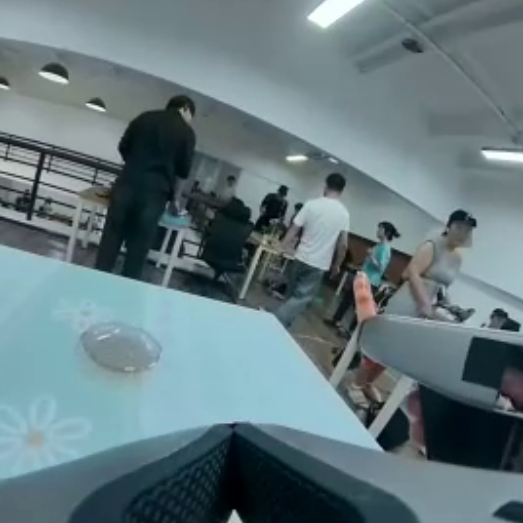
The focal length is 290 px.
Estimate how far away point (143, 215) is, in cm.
203.9
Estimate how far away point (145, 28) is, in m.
2.46
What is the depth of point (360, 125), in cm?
337.7
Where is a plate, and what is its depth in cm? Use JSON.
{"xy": [120, 348], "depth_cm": 56.0}
